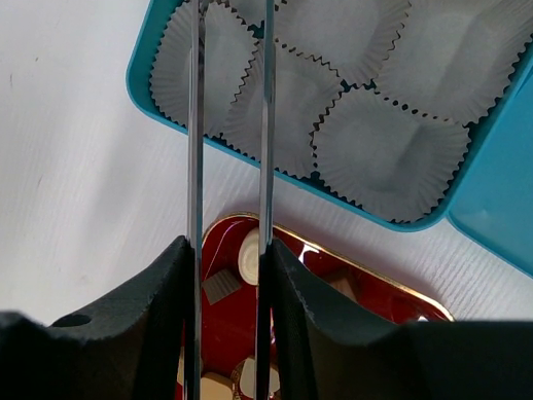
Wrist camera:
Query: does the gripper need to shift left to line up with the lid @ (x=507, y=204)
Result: no
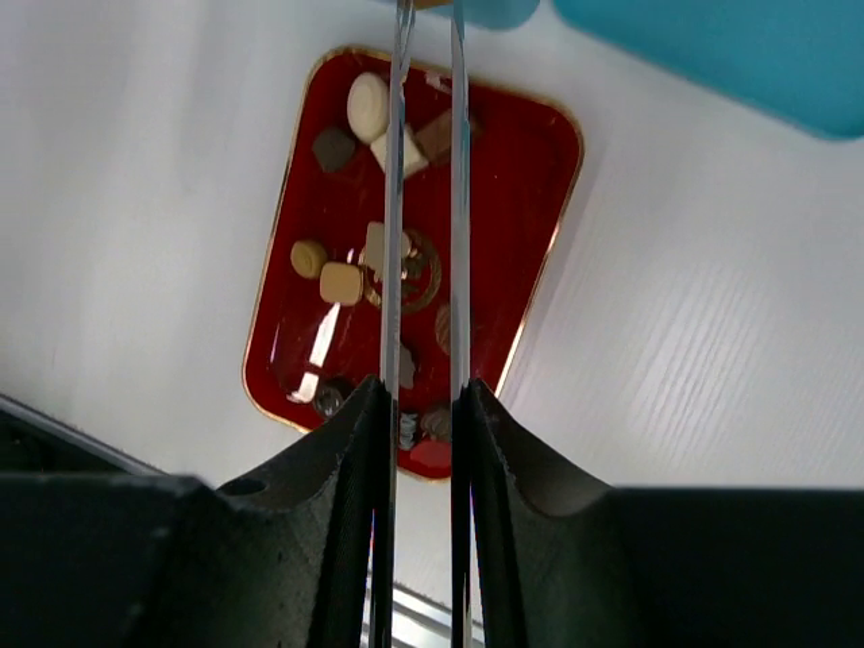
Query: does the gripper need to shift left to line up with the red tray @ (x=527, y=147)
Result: no
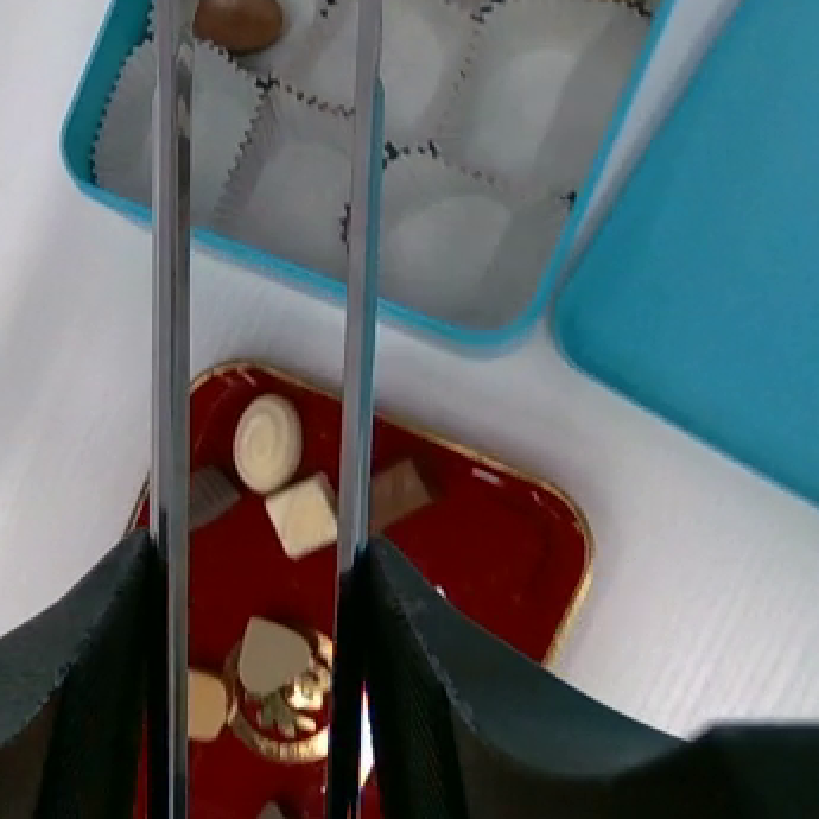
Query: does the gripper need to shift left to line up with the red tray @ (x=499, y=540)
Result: no
